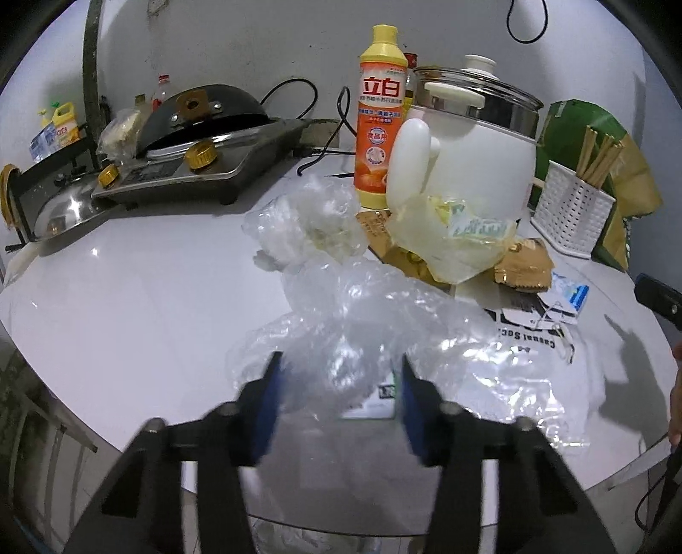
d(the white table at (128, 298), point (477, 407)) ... 292 millimetres
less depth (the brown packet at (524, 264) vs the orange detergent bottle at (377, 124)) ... the brown packet
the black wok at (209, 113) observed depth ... 329 millimetres
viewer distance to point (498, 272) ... 135 millimetres
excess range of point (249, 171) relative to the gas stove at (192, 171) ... 60 millimetres
